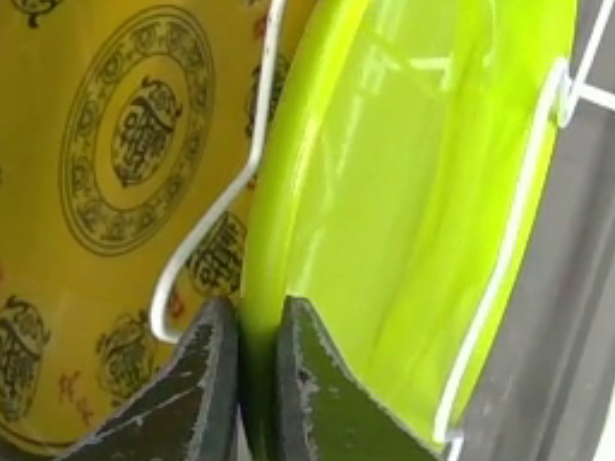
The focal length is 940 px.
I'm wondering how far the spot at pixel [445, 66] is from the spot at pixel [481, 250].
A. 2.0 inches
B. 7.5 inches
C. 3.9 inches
A.
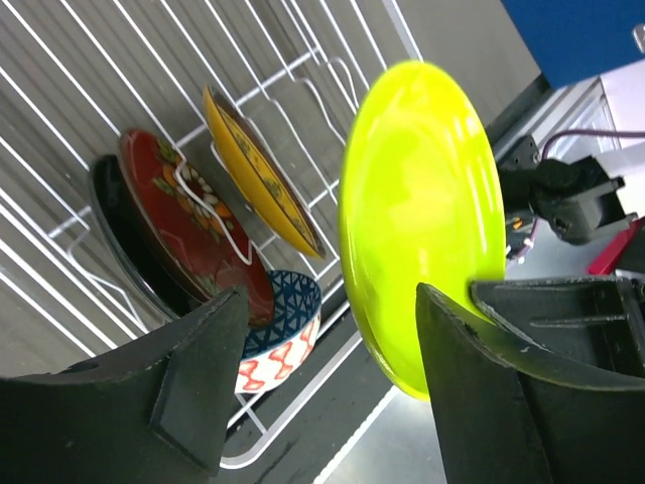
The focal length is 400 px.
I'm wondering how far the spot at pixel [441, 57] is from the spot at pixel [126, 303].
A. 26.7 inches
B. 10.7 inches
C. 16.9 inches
C.
